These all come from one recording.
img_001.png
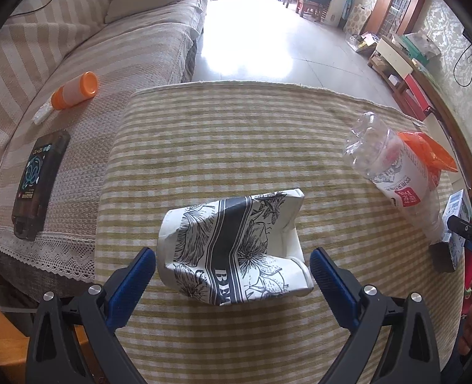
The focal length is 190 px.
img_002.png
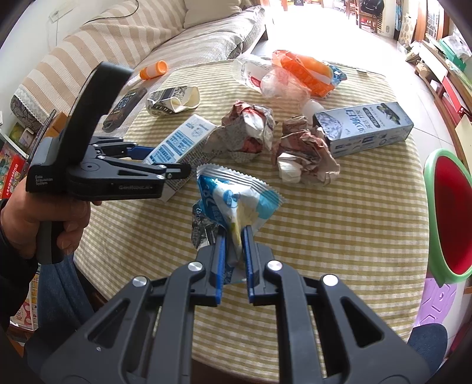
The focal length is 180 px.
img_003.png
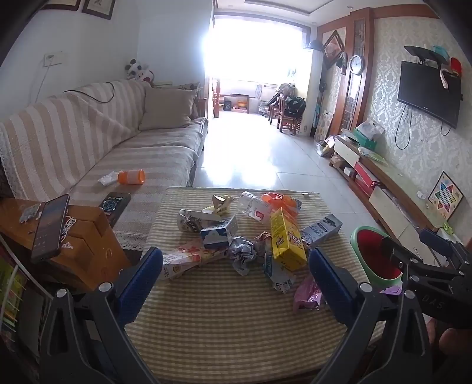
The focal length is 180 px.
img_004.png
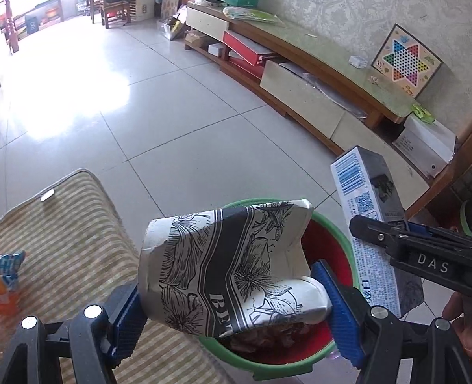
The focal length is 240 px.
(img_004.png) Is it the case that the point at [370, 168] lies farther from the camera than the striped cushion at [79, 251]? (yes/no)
no
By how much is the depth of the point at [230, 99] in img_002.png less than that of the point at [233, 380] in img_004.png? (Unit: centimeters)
23.6 cm
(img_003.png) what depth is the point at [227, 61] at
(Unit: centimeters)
332.0 cm
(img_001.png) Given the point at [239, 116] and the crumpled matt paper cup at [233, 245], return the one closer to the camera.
the crumpled matt paper cup at [233, 245]
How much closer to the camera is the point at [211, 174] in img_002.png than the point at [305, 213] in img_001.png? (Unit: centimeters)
3.0 cm
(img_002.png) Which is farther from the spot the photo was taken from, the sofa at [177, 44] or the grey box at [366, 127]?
the sofa
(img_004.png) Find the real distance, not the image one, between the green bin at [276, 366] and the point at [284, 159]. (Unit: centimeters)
90.2 cm
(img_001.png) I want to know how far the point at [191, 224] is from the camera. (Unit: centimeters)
9.4 cm
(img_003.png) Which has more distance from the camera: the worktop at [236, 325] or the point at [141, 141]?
the point at [141, 141]
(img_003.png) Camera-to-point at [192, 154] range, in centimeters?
102.2 cm
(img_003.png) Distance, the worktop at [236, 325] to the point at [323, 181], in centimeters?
172.1 cm
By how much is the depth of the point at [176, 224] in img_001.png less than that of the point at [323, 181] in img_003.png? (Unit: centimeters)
159.7 cm
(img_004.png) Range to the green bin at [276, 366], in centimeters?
22.1 cm
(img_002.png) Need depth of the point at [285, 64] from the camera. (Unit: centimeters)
21.7 cm
